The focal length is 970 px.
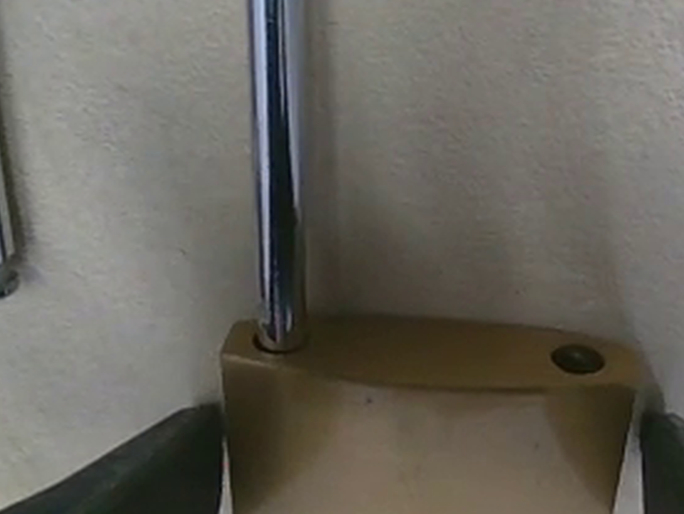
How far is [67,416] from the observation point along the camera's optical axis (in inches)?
6.03

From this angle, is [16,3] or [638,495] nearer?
[16,3]

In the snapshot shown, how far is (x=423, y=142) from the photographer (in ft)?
0.41

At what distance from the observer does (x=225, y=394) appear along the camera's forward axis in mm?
134

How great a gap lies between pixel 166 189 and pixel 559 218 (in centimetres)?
5.2

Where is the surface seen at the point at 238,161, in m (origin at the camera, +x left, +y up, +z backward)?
(0.013, 0.012, -0.129)

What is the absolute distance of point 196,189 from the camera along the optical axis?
13.1cm

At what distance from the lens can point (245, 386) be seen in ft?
0.43

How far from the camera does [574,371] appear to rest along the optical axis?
13.2cm

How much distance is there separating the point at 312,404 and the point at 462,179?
3.6 cm

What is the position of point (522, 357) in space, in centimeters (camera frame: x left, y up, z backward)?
(-2.5, -1.4, -13.0)

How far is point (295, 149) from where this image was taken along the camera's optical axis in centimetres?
12.4

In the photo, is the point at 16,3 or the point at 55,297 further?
the point at 55,297

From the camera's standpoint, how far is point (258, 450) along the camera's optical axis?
0.444 ft

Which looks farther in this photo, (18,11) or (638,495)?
(638,495)

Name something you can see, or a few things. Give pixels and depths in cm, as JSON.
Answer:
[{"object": "brass padlock", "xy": [421, 475], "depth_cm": 13.1}]

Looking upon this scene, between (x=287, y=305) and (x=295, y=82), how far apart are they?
0.098 ft
